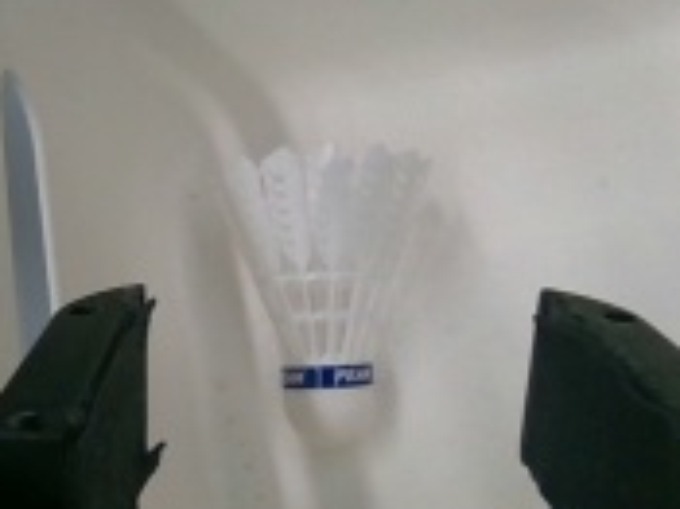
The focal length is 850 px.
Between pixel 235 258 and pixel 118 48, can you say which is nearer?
pixel 118 48

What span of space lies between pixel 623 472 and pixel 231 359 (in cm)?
18.6

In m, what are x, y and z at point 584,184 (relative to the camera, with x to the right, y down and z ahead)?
(0.077, -0.022, 0.277)

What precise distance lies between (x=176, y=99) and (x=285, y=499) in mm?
127

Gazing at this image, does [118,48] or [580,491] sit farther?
[118,48]

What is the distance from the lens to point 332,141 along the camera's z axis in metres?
0.284

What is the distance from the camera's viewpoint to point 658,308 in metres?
0.261

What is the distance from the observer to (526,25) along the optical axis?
0.933 feet

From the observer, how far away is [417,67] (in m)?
0.285

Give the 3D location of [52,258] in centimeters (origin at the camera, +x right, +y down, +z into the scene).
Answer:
(-6.4, 0.1, 18.3)

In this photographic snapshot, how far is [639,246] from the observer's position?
10.59 inches

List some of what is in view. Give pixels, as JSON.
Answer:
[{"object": "white shuttlecock", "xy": [328, 277]}]

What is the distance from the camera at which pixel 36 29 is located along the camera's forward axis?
0.190 metres

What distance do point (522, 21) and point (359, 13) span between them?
0.056m

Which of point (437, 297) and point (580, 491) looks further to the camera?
point (437, 297)

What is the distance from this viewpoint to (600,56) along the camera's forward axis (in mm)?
293

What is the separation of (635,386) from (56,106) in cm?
15.9

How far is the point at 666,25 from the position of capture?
0.293 m
